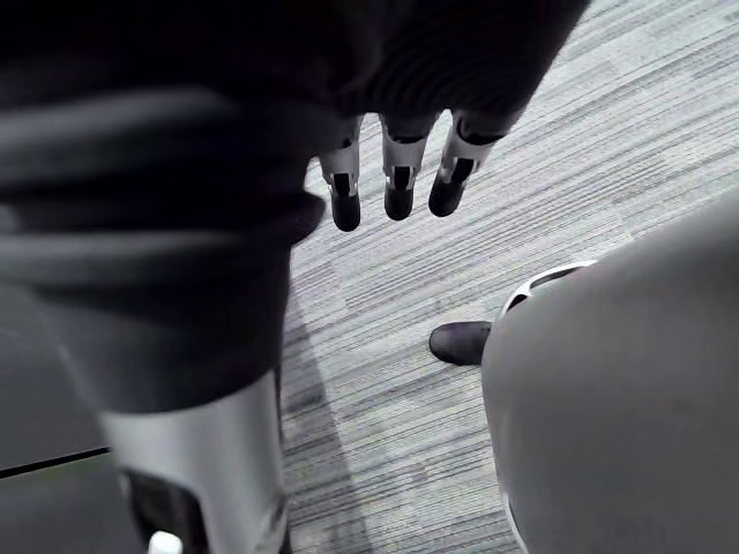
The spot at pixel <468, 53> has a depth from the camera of 2.6 in.
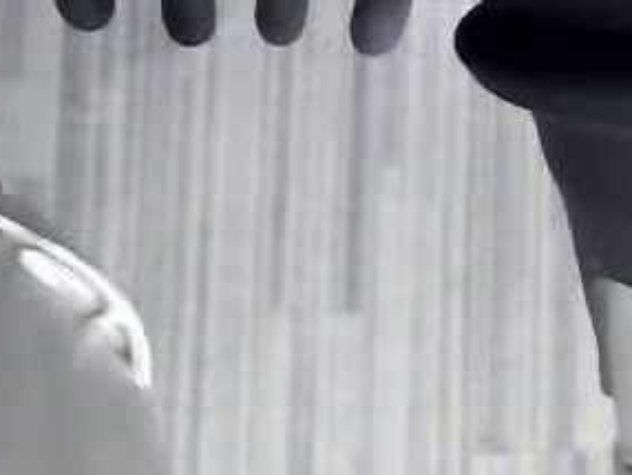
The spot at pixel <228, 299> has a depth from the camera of 24.3 in.
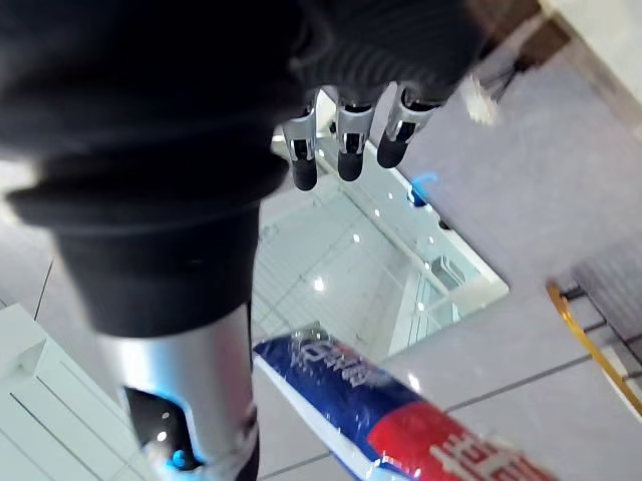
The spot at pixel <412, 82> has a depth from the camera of 3.1 in.
